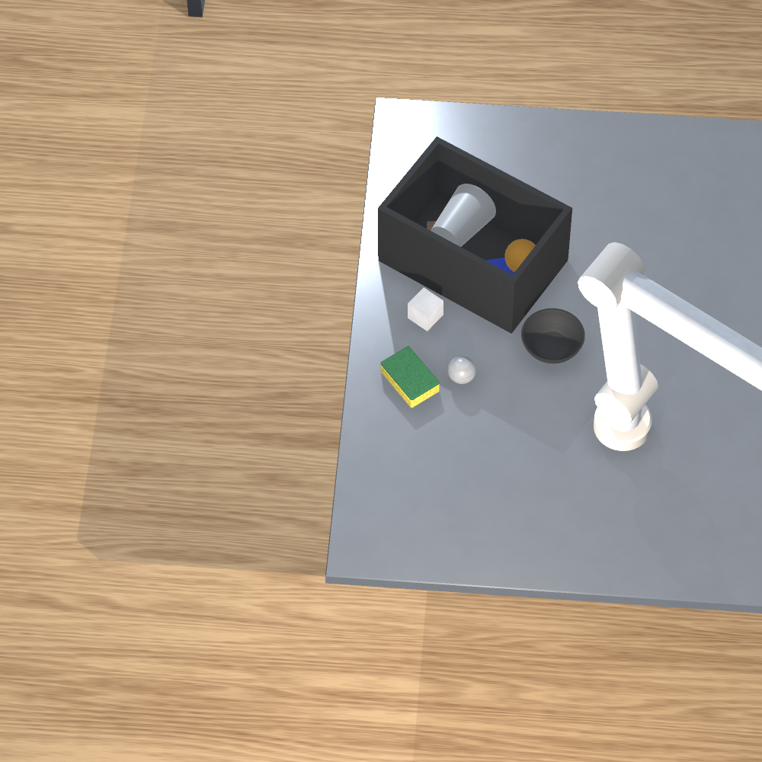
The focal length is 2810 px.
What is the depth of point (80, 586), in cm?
589.2
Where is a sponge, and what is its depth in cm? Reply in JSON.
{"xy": [410, 376], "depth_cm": 516.9}
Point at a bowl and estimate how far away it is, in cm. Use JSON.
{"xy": [552, 335], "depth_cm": 524.8}
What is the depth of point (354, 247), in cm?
634.9
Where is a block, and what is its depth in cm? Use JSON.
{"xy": [425, 308], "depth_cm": 523.0}
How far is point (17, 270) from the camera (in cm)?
632.2
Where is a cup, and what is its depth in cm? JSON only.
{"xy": [465, 214], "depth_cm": 525.7}
